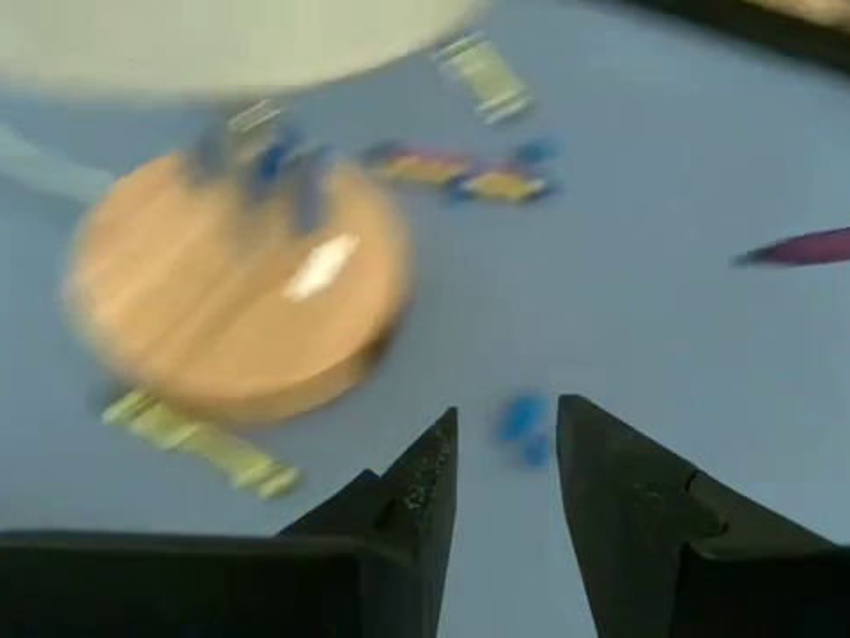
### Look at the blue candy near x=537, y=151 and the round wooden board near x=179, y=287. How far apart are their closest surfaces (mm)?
108

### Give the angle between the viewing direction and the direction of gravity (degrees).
33

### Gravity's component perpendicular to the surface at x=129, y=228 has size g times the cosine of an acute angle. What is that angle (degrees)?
2

